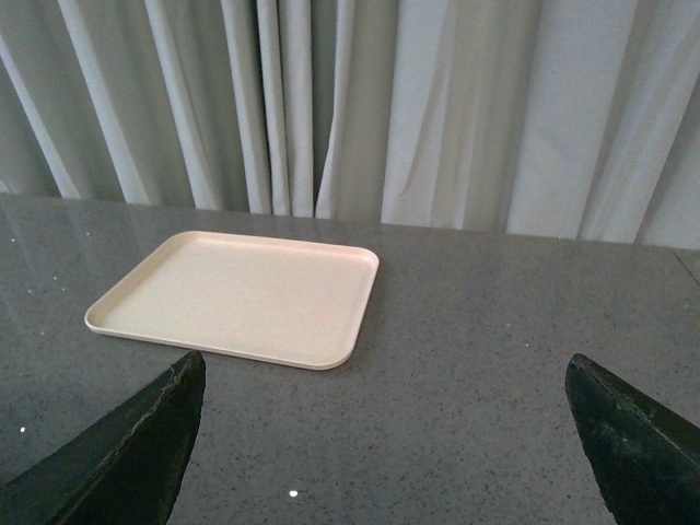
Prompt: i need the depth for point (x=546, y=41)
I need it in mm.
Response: About 504 millimeters.

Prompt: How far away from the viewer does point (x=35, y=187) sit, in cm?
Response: The camera is 83.3 centimeters from point (x=35, y=187).

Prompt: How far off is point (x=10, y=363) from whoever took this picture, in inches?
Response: 17.2 inches, roughly.

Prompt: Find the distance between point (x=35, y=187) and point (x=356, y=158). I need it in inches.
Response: I'd say 25.2 inches.

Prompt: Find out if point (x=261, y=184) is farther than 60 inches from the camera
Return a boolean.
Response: false

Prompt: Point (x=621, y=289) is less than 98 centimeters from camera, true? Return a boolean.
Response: true

